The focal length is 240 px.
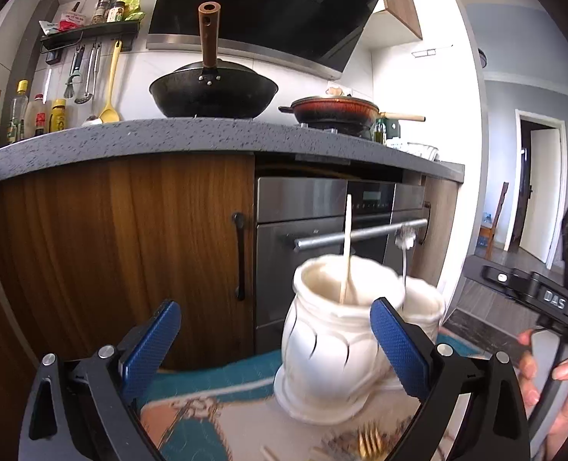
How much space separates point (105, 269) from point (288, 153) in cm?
32.3

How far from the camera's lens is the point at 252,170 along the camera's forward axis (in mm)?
352

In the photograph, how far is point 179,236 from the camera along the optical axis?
316 millimetres

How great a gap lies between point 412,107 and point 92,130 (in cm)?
133.3

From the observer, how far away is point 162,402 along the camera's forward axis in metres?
0.172

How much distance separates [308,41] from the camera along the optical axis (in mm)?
781

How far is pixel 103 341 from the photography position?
0.904 feet

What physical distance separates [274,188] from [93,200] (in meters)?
0.276

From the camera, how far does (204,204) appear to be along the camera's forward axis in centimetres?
32.5

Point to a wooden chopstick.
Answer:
(347, 249)

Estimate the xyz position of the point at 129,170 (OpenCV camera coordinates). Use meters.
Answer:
(-0.200, -0.080, 0.254)

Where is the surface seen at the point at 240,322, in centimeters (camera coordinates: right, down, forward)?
(-8.0, 17.3, 41.4)

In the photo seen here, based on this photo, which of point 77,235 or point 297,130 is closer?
point 77,235

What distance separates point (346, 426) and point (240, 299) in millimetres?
269

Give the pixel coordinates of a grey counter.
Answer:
[161,138]

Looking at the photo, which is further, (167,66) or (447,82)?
(447,82)

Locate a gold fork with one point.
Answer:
(370, 441)

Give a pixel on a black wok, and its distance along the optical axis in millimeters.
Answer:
(214, 92), 446 millimeters

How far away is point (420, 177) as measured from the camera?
0.672m

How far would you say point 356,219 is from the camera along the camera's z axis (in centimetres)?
51.2

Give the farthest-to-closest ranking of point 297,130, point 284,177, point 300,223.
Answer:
1. point 300,223
2. point 284,177
3. point 297,130

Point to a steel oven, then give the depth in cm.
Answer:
[315,222], 44.6 cm

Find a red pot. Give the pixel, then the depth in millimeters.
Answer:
(333, 110), 664 millimeters
